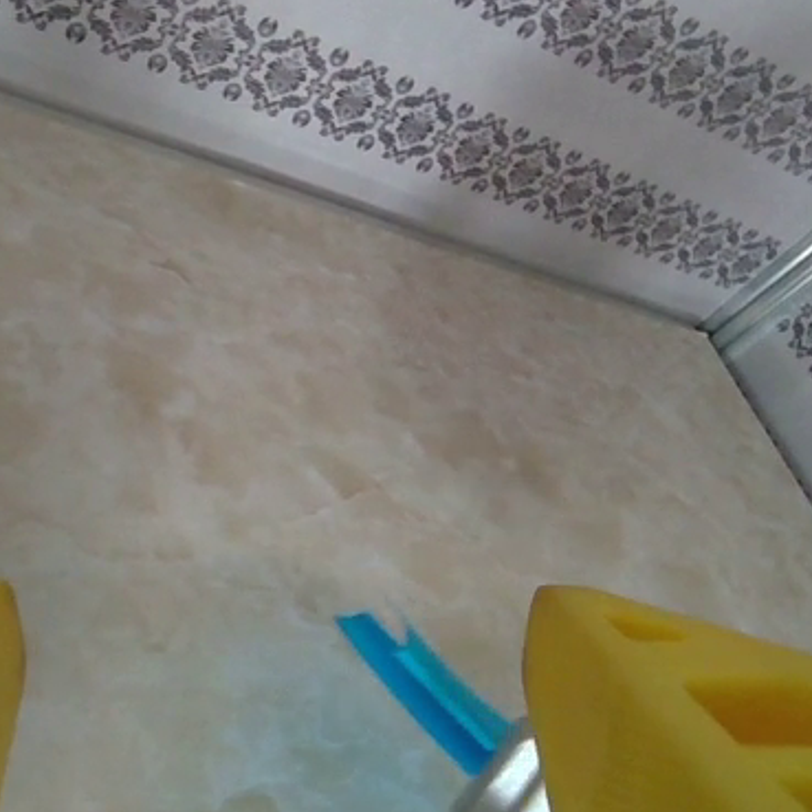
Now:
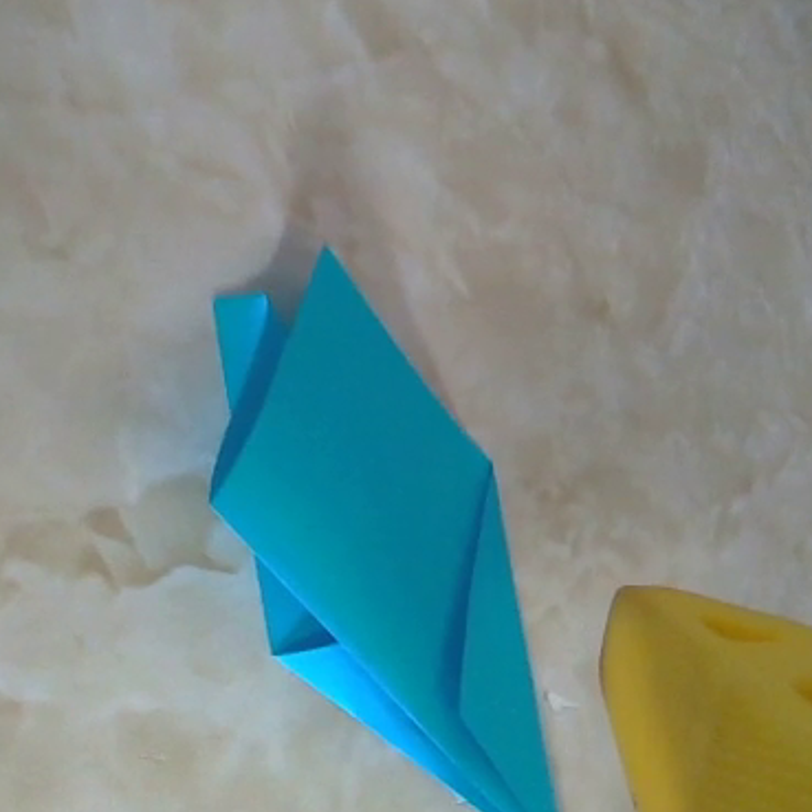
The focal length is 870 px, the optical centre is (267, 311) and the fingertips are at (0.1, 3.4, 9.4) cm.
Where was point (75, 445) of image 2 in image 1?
[178, 771]
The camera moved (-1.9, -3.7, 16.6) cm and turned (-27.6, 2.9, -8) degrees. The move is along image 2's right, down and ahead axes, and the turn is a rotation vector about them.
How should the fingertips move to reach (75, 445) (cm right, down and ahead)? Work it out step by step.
In image 1: (178, 771)
Lens distortion: small
Without the rotation = (178, 771) rotated by (27.6, -2.9, 8) degrees = (116, 300)
Shift in y = 300 - 445 = -145 px
Pixels from centre = 300 - 311 = -11 px
Depth = (focal length * move down - pixels from centre * move ahead) / shift = (870 * (-3.7) - (-11) * 16.6) / (-145) = (-3219 - (-182.6)) / (-145) = -3036.4 / (-145) = 20.9 cm
Right of the camera = (x - centre x) * depth / focal length = (75 - 267) * 20.9 / 870 = -4.6 cm
Down from the camera = (y - centre y) * depth / focal length = (445 - 311) * 20.9 / 870 = 3.2 cm
From the fingertips = (right, down, depth) - fingertips = (-4.6, 3.2, 20.9) - (0.1, 3.4, 9.4) = (-4.7, -0.2, 11.5) cm
Between the fingers? no
